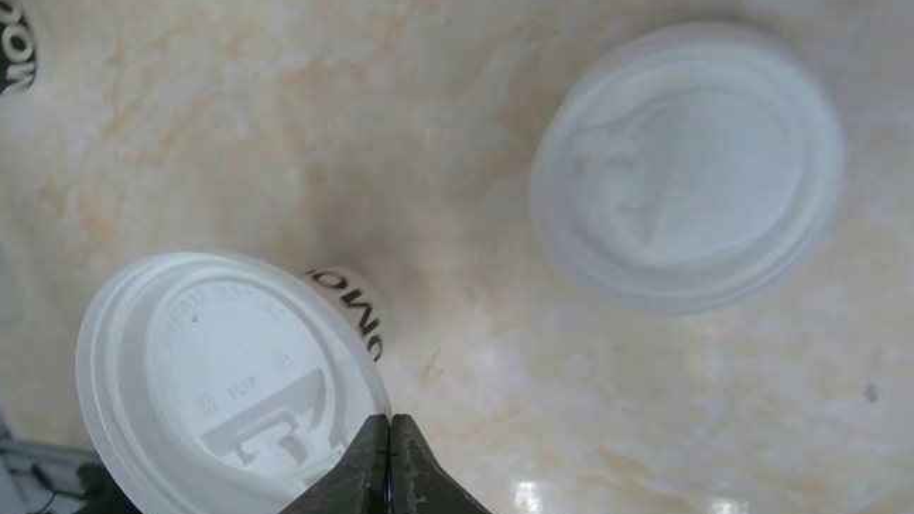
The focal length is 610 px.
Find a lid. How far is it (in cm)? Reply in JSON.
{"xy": [687, 170], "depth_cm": 20.0}
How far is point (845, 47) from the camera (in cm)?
19.0
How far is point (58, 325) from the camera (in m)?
0.547
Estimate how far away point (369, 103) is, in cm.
28.8
